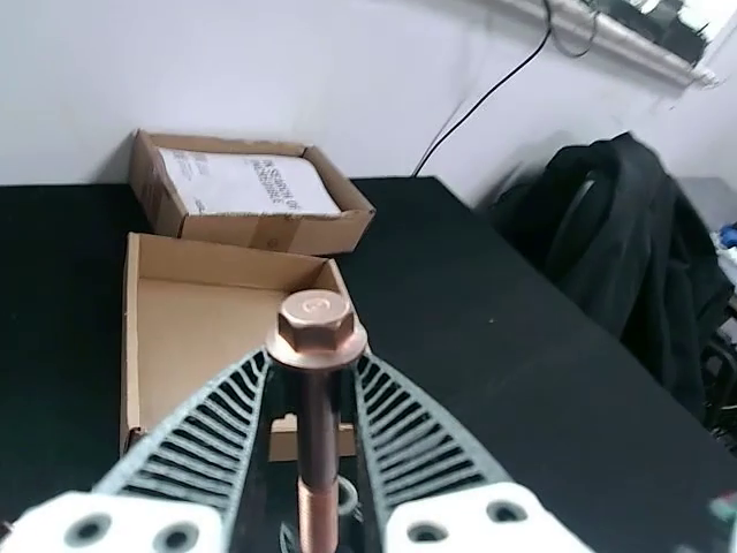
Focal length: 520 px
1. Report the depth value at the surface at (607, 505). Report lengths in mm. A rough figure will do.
Estimated at 423 mm.
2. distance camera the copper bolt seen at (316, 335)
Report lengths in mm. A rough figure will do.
Looks like 112 mm.
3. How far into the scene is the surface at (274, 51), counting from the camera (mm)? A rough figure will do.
About 458 mm.
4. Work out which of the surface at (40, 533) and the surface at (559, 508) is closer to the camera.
It looks like the surface at (40, 533) is nearer.
